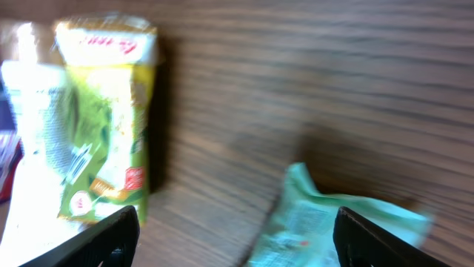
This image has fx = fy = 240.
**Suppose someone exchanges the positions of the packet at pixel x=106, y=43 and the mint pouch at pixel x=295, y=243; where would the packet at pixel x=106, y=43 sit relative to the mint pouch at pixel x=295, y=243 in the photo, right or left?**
right

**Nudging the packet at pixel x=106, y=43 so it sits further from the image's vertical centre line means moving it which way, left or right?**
left

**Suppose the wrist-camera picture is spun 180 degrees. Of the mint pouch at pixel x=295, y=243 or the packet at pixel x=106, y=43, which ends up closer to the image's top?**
the mint pouch

